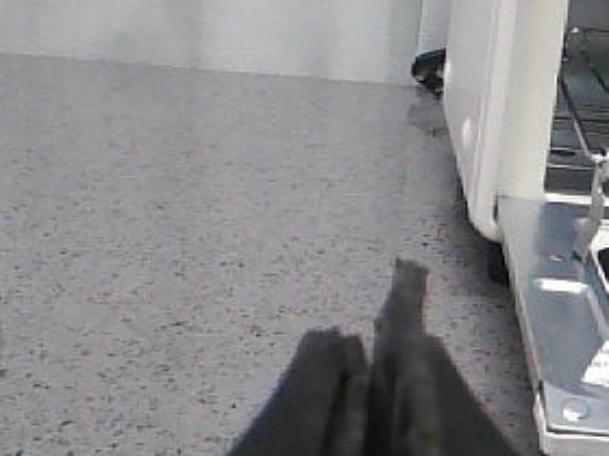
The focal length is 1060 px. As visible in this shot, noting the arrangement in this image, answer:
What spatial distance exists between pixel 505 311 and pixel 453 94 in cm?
16.2

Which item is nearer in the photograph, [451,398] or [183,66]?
[451,398]

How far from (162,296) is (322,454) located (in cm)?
32.2

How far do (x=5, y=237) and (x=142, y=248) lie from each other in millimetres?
57

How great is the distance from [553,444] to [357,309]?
148mm

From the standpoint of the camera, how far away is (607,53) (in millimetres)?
603

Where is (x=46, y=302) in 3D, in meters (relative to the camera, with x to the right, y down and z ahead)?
(-0.093, 0.027, 0.399)

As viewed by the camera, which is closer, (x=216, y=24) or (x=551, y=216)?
(x=551, y=216)

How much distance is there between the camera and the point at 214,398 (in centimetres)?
34.0

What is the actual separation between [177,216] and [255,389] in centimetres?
16.2

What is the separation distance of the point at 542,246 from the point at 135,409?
146mm

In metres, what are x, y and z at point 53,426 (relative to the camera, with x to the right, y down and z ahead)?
(-0.072, 0.057, 0.321)

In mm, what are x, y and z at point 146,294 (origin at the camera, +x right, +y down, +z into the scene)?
(-59, 25, 411)

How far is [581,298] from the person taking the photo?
333mm

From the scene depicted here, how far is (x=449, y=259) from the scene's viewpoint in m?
0.461

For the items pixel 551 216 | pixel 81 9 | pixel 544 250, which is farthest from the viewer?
pixel 81 9

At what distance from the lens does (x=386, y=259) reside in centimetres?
45.6

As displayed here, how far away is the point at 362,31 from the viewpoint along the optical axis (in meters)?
0.772

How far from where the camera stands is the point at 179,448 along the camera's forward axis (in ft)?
1.026

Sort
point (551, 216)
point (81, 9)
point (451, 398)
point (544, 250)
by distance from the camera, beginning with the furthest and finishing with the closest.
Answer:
1. point (81, 9)
2. point (551, 216)
3. point (544, 250)
4. point (451, 398)

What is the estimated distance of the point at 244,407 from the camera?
0.336m

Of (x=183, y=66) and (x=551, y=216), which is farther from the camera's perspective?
(x=183, y=66)

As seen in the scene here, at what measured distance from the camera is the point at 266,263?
0.445m
